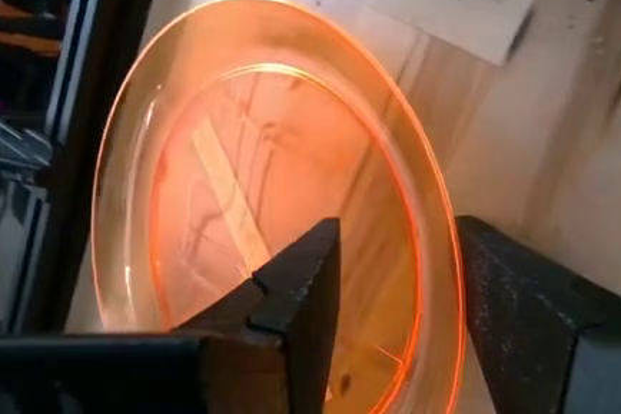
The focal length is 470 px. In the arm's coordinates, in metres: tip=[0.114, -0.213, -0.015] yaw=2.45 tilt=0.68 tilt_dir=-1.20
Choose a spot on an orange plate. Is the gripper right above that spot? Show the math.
Orange plate: pixel (263, 136)
Spot straight below the gripper: (408, 236)
Offset right in the image ~ -0.049 m
Offset up in the image ~ 0.023 m
Image right, in the arm's axes = (cos(yaw), sin(yaw)) = (cos(2.45), sin(2.45)) = (-0.770, 0.638)
Image up, in the arm's axes = (-sin(yaw), cos(yaw)) = (-0.638, -0.770)
Move = offset right * image right + offset up * image up = -0.049 * (-0.770, 0.638) + 0.023 * (-0.638, -0.770) = (0.023, -0.049) m
Target = tip + move = (0.114, -0.213) + (0.023, -0.049) = (0.137, -0.262) m
Distance to move = sqrt(0.023**2 + (-0.049)**2) = 0.054 m
Lined up (within 0.02 m)? 0.054 >= 0.02, so no
